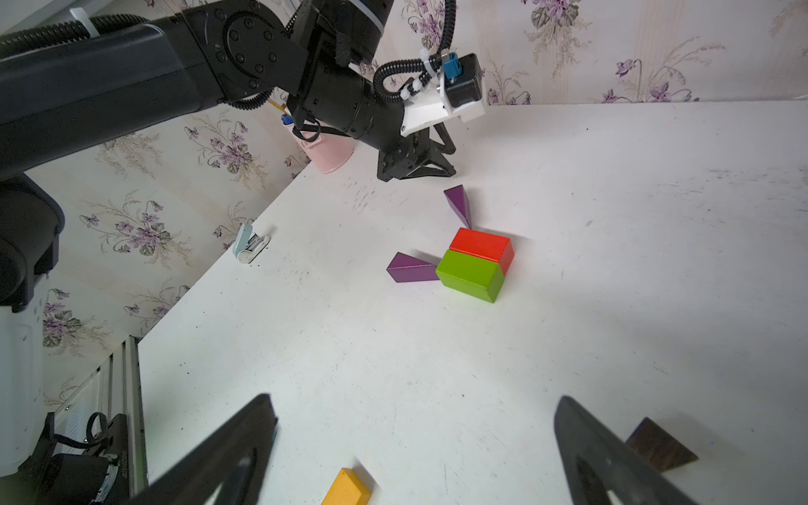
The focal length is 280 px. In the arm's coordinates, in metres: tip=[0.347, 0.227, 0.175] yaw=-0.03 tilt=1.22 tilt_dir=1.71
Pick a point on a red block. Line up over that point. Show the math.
Red block: at (486, 246)
Going straight down, the gripper lands at: (503, 471)
Error right in the picture ≈ 0.025 m, ignoring height (the point only appears left of the landing spot because of the viewpoint)
Error up in the picture ≈ 0.172 m
Picture right, in the arm's axes = (cos(yaw), sin(yaw)) = (cos(-0.03), sin(-0.03)) = (1.000, -0.030)
Picture up, in the arm's axes = (-sin(yaw), cos(yaw)) = (0.030, 1.000)
Move = error right × picture right + error up × picture up = 0.025 × (1.000, -0.030) + 0.172 × (0.030, 1.000) = (0.030, 0.171) m
Goal = tip + move = (0.347, 0.227) + (0.030, 0.171) = (0.377, 0.398) m
Length of the move = √(0.030² + 0.171²) = 0.174 m
Lined up already (within 0.02 m)? 0.174 ≥ 0.02, so no
